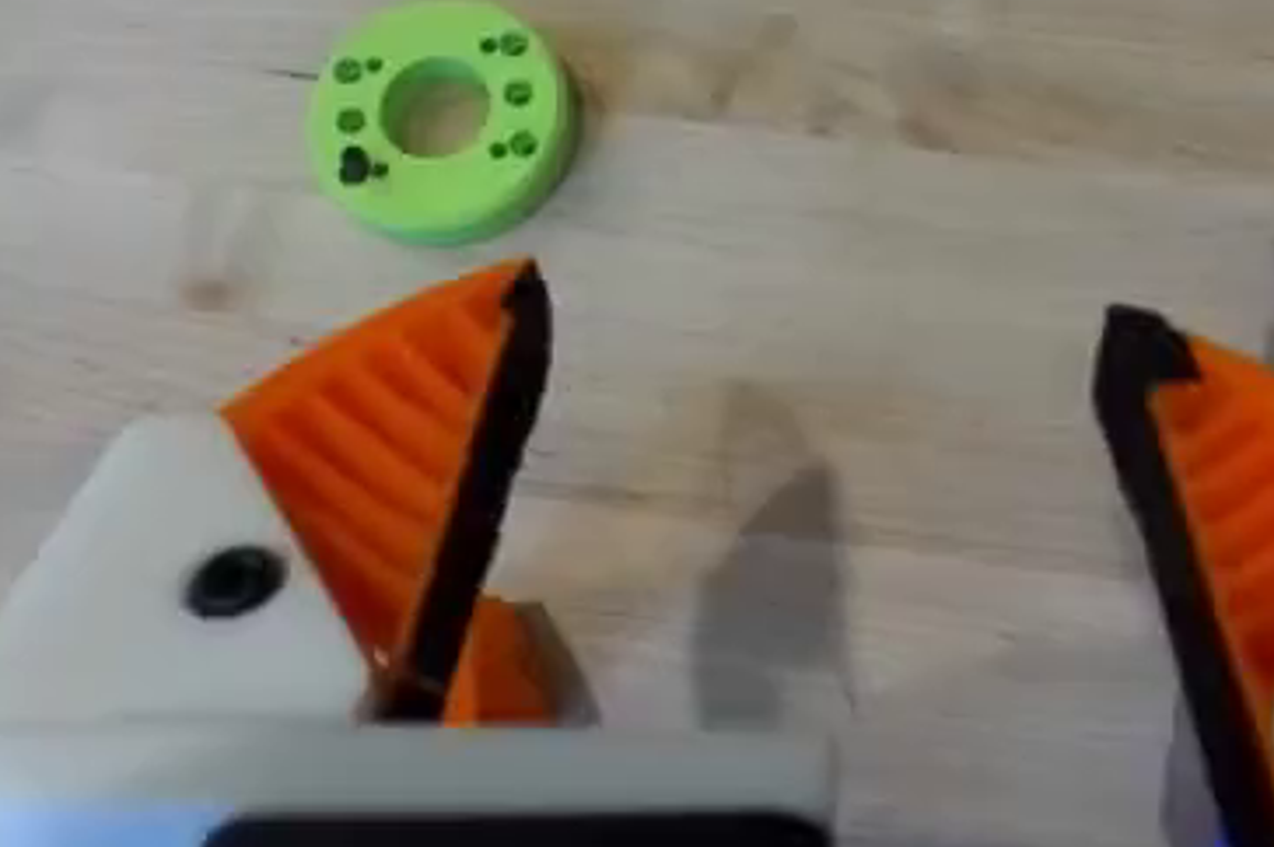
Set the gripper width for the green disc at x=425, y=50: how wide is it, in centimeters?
9.0
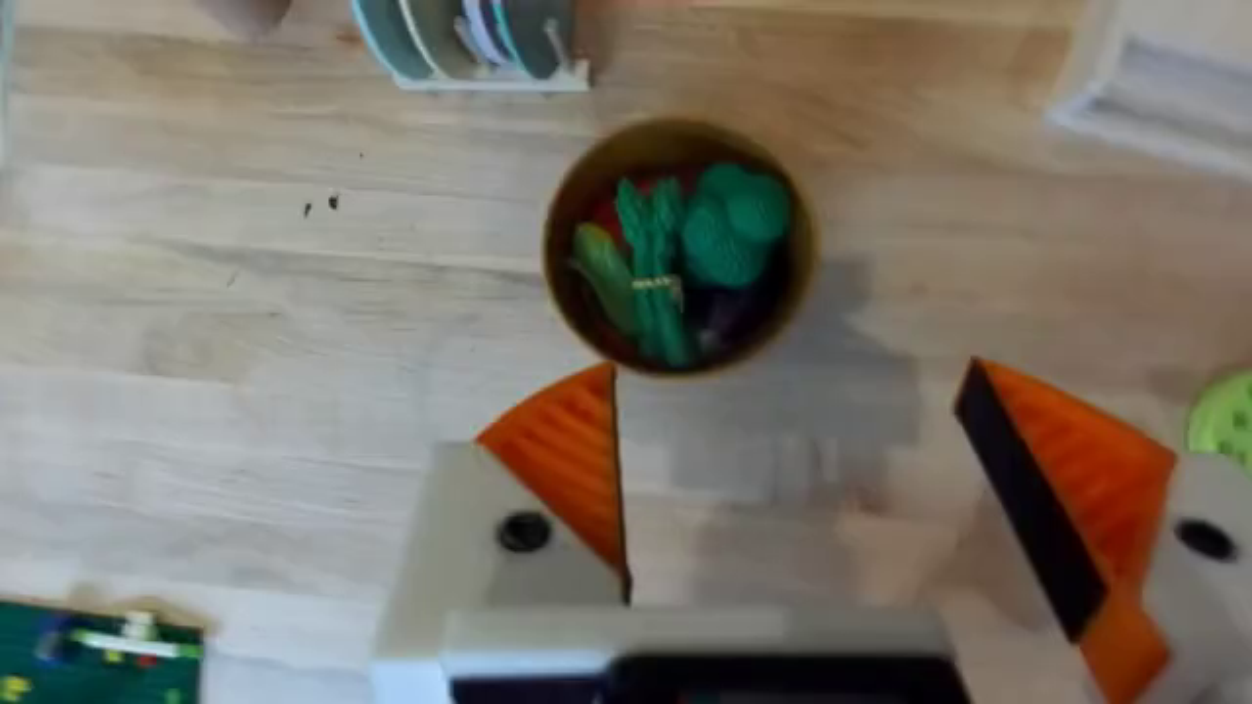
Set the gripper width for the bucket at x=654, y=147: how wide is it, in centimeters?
13.7
